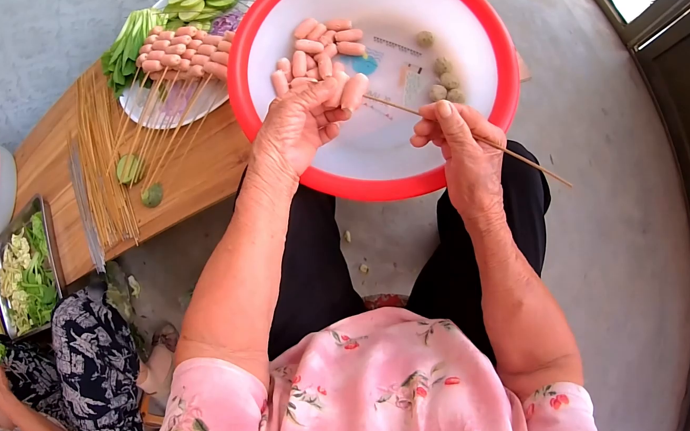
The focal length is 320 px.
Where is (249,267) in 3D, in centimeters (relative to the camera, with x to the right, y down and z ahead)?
(-8.8, 4.7, 28.5)

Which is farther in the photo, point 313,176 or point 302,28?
point 302,28

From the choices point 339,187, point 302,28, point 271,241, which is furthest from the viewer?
point 302,28

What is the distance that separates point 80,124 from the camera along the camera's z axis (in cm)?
54.8

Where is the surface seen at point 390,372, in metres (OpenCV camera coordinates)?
(0.048, 0.152, 0.288)

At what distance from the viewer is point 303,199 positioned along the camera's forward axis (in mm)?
387

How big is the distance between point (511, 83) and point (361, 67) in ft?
0.79

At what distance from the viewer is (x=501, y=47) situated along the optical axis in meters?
0.34

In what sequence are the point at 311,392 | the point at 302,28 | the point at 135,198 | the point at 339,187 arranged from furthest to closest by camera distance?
1. the point at 135,198
2. the point at 302,28
3. the point at 339,187
4. the point at 311,392

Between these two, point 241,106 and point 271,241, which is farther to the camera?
point 241,106

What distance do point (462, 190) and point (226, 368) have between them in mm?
264

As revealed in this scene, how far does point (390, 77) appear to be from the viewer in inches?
18.60

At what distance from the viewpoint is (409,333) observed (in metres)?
0.35

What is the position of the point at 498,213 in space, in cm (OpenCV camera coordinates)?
(14.8, -0.4, 28.5)

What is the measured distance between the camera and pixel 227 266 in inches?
11.01

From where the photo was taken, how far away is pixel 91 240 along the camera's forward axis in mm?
539

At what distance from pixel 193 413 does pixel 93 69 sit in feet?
2.67

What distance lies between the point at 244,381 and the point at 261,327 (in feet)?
0.21

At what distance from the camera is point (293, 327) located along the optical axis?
14.66 inches

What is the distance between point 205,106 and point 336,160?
247 mm

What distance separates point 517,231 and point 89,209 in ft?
2.55

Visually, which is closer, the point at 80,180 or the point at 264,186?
the point at 264,186

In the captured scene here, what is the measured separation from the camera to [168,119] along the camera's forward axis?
491 millimetres
